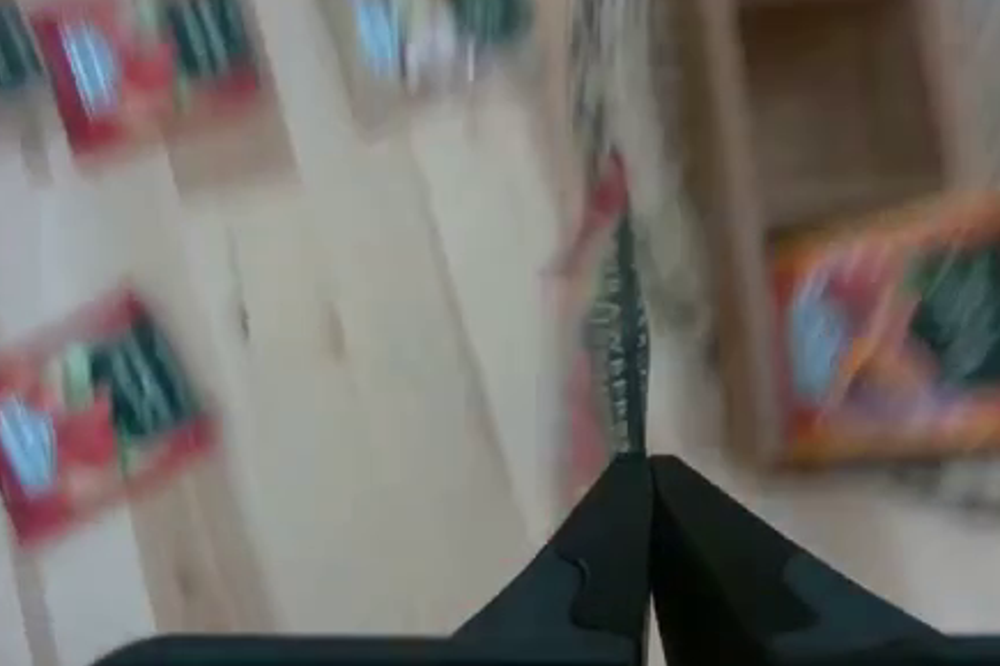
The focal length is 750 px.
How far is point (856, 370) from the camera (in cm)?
21.8
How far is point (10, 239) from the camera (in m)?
0.28
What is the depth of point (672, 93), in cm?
28.3
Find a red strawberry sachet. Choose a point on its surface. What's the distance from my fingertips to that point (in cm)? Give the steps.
Where the fingertips would meet: at (646, 478), depth ≈ 10.9 cm
Red strawberry sachet: at (90, 423), depth ≈ 26.2 cm
Forward = object depth - fingertip depth = 26.2 - 10.9 = 15.3 cm
Right of the fingertips ≈ -18.1 cm
Down from the fingertips ≈ 0.7 cm
Straight-line distance = sqrt(forward^2 + right^2 + down^2) = sqrt(15.3^2 + (-18.1)^2 + 0.7^2) = 23.7 cm
